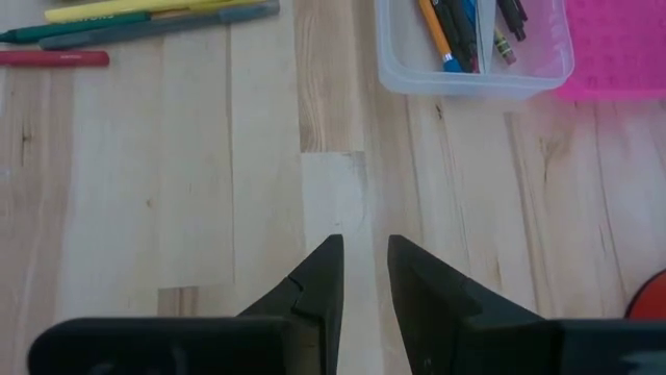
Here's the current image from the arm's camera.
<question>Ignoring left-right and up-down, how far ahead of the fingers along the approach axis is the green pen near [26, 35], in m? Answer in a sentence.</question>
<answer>Counting only the direction the gripper points, the green pen near [26, 35] is ahead of the jaw tips by 0.131 m.</answer>
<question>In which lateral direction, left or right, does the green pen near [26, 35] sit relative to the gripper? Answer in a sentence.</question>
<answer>To bring the tool in line with the green pen near [26, 35], nudge it left.</answer>
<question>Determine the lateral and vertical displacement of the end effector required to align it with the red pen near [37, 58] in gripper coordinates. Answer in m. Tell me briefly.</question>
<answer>Shift 0.192 m left and 0.059 m up.</answer>
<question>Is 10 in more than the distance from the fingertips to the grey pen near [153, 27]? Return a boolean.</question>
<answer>true</answer>
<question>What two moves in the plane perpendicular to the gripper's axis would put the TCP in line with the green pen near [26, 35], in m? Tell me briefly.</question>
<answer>Shift 0.200 m left and 0.072 m up.</answer>
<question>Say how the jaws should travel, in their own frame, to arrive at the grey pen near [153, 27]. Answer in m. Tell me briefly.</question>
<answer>Go 0.129 m left, 0.079 m up and 0.147 m forward.</answer>
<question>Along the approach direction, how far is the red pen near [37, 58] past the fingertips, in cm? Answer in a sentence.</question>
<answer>The gripper's remaining advance to be level with the red pen near [37, 58] is 12.4 cm.</answer>
